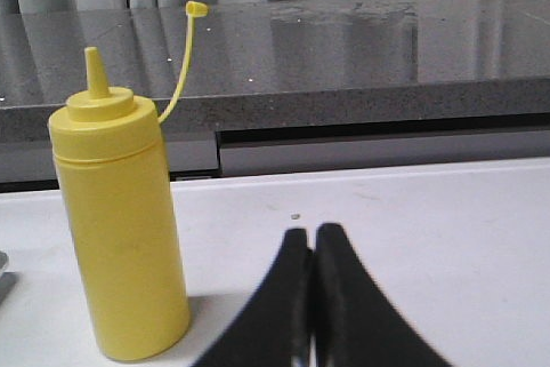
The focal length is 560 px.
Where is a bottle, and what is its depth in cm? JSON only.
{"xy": [112, 168], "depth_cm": 31.9}
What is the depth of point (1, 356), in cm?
37.7
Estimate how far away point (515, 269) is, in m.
0.43
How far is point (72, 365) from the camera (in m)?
0.37
